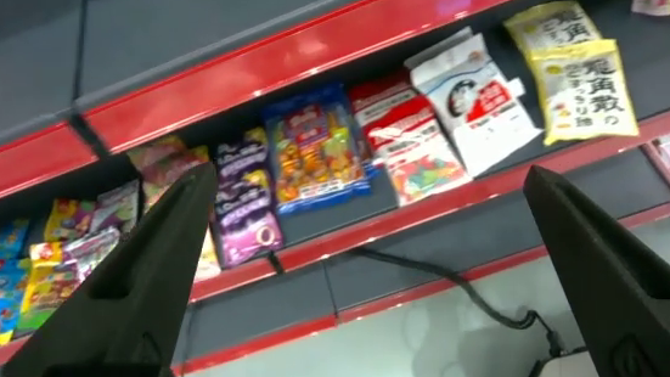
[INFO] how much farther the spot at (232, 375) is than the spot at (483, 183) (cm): 43.1
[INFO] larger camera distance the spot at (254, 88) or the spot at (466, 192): spot at (466, 192)
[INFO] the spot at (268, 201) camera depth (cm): 71.1
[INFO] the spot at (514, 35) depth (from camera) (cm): 73.5
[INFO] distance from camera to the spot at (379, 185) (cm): 68.1
